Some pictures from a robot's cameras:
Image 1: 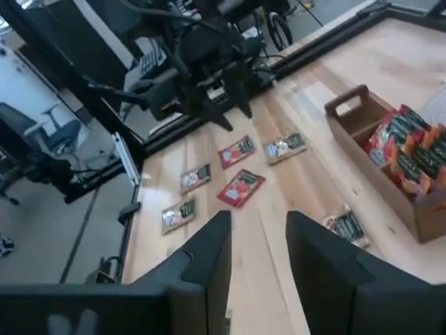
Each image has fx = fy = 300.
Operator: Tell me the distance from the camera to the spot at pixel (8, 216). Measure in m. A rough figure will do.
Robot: Roughly 3.7 meters.
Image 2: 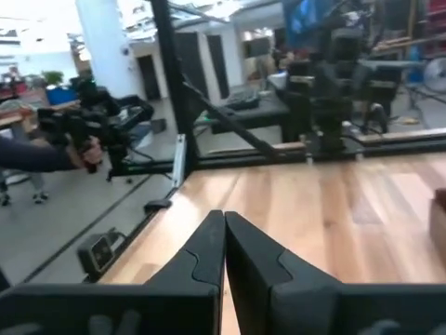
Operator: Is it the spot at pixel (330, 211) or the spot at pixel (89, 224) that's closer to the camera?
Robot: The spot at pixel (330, 211) is closer.
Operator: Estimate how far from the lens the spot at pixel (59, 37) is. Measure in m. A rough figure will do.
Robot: I'd estimate 4.4 meters.
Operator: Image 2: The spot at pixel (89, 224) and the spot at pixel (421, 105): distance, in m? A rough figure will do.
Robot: ~4.2 meters
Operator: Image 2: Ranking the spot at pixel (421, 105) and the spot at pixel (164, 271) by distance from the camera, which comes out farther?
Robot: Looks like the spot at pixel (421, 105).
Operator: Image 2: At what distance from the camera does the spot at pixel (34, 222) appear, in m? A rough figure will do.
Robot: That's 2.6 meters.
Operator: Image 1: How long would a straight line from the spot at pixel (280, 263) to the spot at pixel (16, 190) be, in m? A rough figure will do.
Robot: That's roughly 4.8 meters.
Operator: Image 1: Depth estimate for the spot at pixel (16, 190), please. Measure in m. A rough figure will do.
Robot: The camera is 4.2 meters from the spot at pixel (16, 190).
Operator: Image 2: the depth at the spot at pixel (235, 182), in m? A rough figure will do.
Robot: It's roughly 0.7 meters from the lens.
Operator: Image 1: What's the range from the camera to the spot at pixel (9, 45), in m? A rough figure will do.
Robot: 3.5 meters or so.
